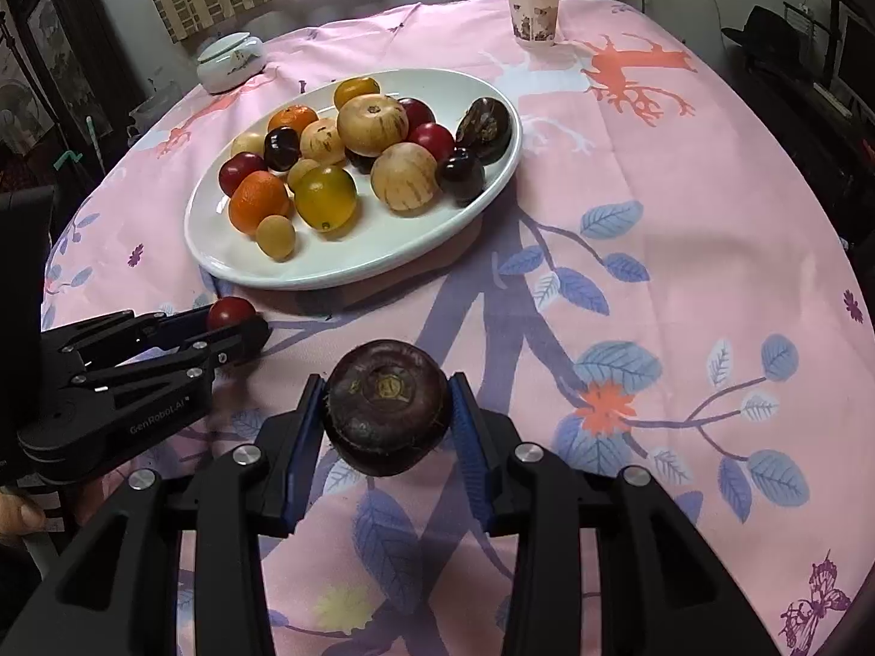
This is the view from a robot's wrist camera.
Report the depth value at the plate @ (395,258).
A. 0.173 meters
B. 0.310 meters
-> A
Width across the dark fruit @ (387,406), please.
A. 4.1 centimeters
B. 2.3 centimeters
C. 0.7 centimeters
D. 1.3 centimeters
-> A
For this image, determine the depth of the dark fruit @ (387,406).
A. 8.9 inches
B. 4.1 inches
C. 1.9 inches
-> B
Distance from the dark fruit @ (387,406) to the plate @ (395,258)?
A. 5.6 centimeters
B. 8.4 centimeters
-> B
